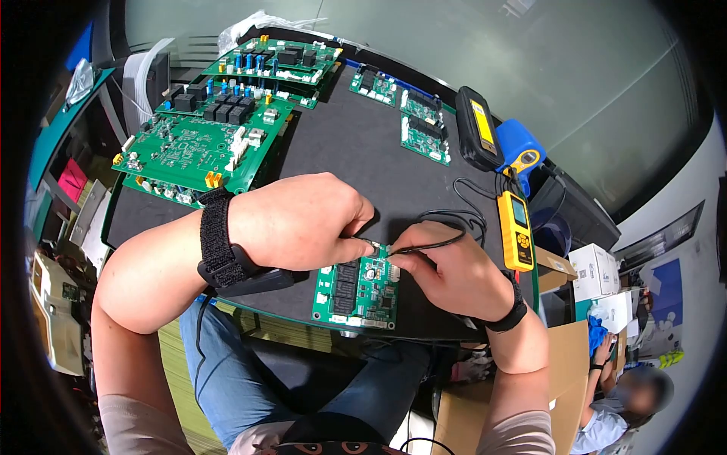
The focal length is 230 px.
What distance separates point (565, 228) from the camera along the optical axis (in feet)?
2.083

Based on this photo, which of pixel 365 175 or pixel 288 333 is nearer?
pixel 365 175

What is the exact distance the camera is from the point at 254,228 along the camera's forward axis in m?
0.124

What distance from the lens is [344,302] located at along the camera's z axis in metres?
0.209

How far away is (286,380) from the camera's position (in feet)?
1.639

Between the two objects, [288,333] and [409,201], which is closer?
[409,201]

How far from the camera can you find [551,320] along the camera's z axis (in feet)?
2.678

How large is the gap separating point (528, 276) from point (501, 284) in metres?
0.241

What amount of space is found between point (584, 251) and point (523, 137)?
0.605 m

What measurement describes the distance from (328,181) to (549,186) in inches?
37.87

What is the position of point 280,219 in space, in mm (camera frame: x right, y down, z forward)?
(-61, -7, 134)

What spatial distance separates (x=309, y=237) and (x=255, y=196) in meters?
0.046

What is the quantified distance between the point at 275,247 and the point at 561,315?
50.46 inches

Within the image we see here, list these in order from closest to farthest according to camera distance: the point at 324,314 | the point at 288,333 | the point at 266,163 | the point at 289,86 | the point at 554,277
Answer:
the point at 324,314, the point at 266,163, the point at 289,86, the point at 554,277, the point at 288,333

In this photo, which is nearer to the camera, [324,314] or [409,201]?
[324,314]

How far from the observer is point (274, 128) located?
23.1cm

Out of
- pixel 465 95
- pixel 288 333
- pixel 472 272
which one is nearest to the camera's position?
pixel 472 272

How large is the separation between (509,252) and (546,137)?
3.658 feet

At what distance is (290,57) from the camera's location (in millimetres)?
262

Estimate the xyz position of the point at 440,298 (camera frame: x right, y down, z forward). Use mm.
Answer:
(55, 62, 204)

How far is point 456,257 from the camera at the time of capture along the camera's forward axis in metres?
0.190

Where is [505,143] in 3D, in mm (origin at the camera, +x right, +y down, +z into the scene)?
(265, -185, 417)

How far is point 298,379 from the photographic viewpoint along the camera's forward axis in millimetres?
518
